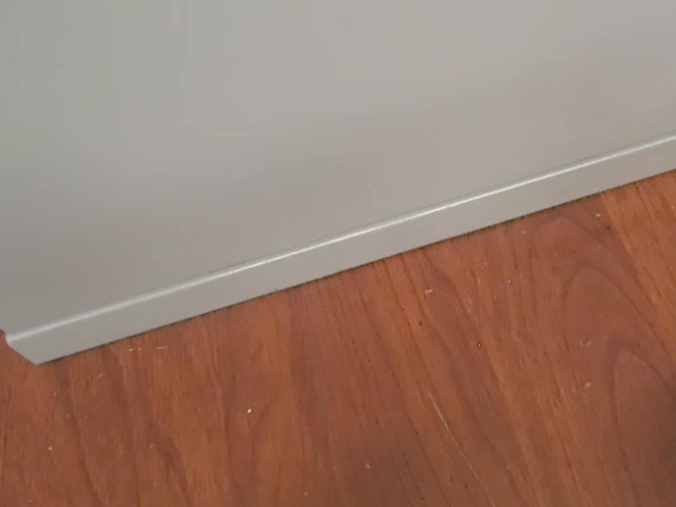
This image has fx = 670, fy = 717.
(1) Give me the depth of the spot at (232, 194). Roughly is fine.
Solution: About 25 centimeters.
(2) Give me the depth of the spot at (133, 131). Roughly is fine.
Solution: About 22 centimeters.
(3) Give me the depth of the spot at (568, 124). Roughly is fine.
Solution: About 25 centimeters.
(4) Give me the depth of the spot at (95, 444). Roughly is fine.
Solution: About 28 centimeters.
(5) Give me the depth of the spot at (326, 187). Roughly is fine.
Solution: About 25 centimeters.
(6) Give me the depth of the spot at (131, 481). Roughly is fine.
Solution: About 27 centimeters.
